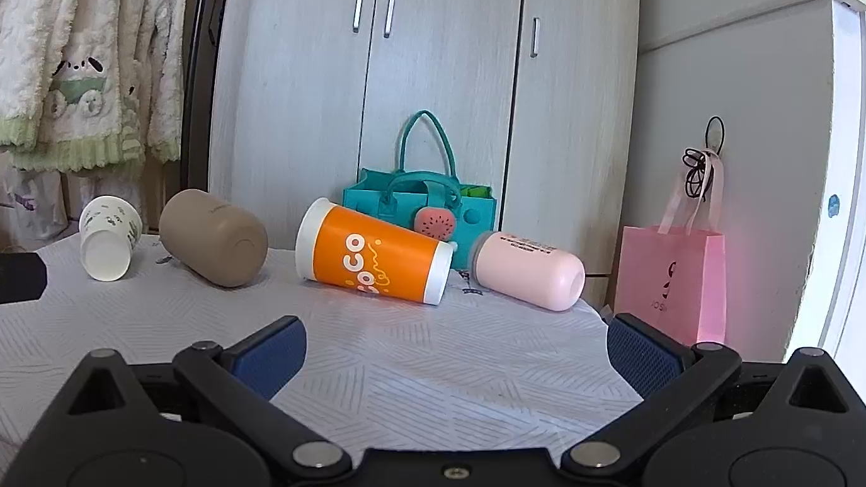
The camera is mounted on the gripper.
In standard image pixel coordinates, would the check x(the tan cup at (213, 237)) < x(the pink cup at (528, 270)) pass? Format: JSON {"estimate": "yes"}
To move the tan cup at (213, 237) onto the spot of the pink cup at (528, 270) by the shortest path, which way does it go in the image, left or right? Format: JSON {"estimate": "right"}
